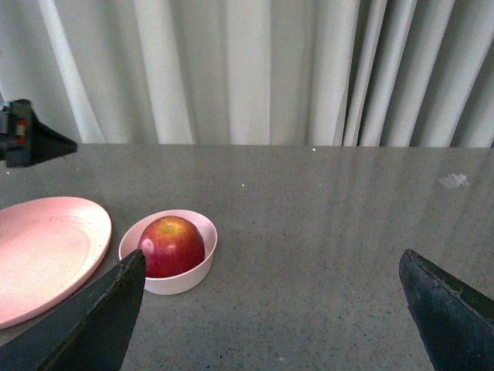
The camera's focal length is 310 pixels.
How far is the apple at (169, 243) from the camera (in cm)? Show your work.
Real span ≈ 7.2 cm
Edge pixels: (161, 217), (179, 273)
Span in pixels = sqrt((179 - 161)^2 + (273 - 217)^2) = 59 px
Depth = focal length * real span / span in pixels = 310 * 7.2 / 59 = 37.8 cm
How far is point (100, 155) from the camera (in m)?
0.69
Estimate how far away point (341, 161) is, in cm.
65.9
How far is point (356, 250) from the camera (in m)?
0.43
